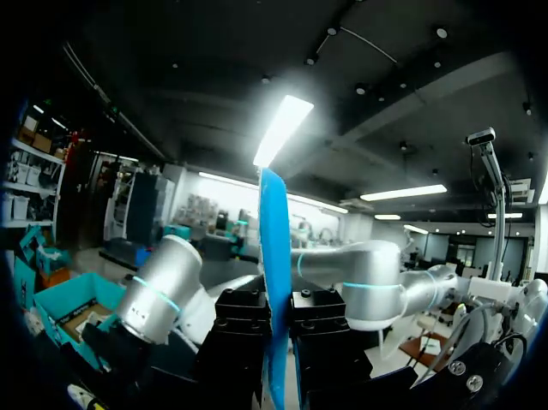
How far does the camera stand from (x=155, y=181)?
1.496 metres

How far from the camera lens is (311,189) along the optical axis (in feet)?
21.405

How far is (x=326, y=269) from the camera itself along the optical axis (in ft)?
1.215

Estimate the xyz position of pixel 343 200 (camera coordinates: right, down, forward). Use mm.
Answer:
(2630, -175, 6536)

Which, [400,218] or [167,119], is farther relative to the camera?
[400,218]

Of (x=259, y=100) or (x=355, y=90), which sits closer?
(x=355, y=90)

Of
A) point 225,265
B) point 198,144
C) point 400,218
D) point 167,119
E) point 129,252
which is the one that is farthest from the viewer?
point 400,218

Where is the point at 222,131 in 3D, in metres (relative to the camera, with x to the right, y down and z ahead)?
(-1.394, -1.987, 4.463)

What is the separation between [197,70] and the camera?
2.133 metres

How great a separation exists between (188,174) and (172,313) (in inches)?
285.33

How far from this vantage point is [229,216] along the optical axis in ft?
21.539

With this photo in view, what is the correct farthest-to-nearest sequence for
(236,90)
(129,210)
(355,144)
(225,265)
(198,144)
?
(198,144), (355,144), (236,90), (225,265), (129,210)

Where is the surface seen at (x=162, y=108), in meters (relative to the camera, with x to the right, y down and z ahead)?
(-2.771, -2.406, 3.375)

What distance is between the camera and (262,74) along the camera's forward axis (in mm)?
2191

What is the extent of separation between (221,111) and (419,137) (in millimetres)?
4083

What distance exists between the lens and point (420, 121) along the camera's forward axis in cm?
200.5

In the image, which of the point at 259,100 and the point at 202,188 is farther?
the point at 202,188

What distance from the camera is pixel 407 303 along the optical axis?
26.7 centimetres

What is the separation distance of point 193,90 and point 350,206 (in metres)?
6.613

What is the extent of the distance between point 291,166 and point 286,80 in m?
3.242

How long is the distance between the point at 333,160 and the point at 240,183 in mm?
3507

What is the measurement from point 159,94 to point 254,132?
2499 millimetres

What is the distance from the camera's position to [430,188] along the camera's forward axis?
243.8cm
